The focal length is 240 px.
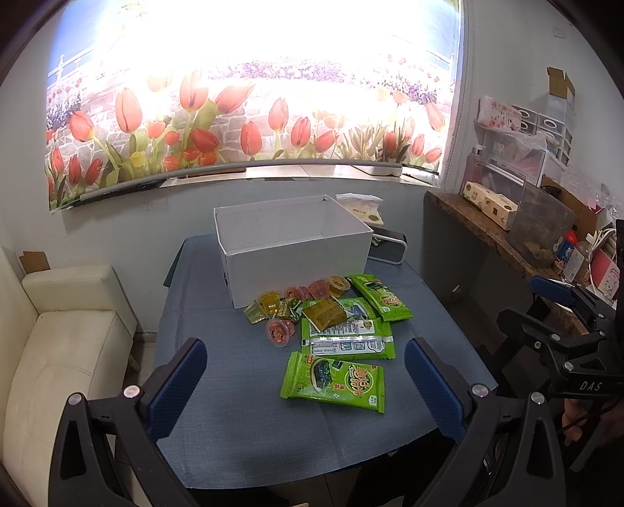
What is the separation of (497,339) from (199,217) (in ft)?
5.250

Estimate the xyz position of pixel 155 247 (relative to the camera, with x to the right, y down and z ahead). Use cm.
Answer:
(-52.6, -7.8, 70.7)

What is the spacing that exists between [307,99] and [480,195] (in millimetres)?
686

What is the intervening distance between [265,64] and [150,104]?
32.0 centimetres

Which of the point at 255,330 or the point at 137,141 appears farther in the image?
the point at 137,141

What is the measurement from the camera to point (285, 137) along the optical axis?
1.997 feet

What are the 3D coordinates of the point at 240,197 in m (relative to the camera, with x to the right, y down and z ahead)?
(-0.206, -0.221, 0.693)

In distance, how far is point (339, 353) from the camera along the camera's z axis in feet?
1.152

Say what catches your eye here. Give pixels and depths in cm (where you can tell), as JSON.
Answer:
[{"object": "cream sofa", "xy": [58, 351]}, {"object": "white open box", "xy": [296, 257], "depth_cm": 41.8}, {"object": "cluttered stone counter", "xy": [507, 238], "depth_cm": 55.0}, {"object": "blue table", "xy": [241, 421], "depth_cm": 26.6}, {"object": "brown pouch", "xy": [323, 314], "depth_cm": 38.6}]

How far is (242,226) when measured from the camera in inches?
21.77

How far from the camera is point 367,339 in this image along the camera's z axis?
14.48 inches

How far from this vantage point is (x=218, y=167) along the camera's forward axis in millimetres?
593

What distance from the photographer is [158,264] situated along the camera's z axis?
746 millimetres

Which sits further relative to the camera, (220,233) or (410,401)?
(220,233)

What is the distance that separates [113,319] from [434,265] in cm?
143.1

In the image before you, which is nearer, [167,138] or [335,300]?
[335,300]

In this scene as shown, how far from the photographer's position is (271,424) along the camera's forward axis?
26.8 cm

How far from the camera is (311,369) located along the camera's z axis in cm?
32.4
